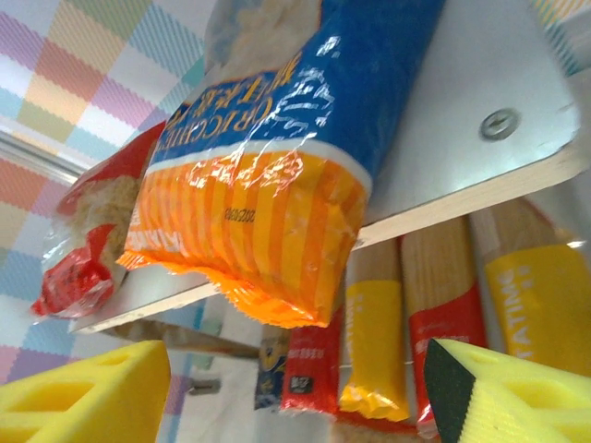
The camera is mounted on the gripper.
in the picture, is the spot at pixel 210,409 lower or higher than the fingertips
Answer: lower
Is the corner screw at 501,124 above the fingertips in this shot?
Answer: yes
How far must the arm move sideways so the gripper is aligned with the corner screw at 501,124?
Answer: 6.8 cm to the right
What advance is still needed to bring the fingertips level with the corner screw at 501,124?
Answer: 5.4 cm
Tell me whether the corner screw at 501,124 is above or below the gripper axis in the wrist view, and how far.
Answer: 4.9 cm up
